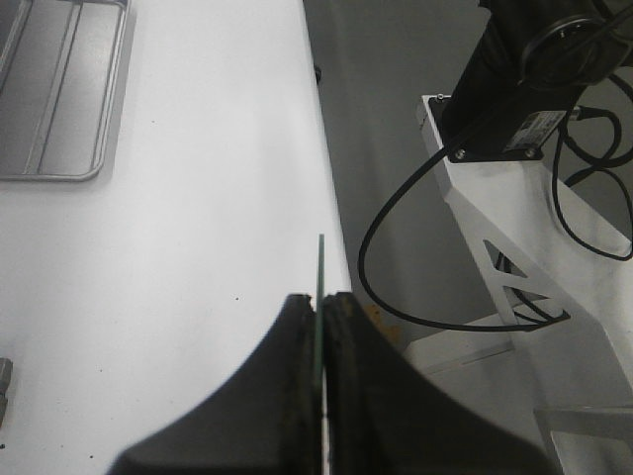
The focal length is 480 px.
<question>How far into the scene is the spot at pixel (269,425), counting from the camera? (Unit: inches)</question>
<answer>roughly 2.5 in</answer>
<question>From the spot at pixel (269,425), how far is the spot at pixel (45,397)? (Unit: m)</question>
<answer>roughly 0.282 m</answer>
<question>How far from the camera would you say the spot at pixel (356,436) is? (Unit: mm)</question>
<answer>roughly 72 mm</answer>
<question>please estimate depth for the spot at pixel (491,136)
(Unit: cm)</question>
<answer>roughly 41.9 cm</answer>
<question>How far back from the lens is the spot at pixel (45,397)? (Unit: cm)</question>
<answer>roughly 28.7 cm</answer>
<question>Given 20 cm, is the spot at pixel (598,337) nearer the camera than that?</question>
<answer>nope</answer>
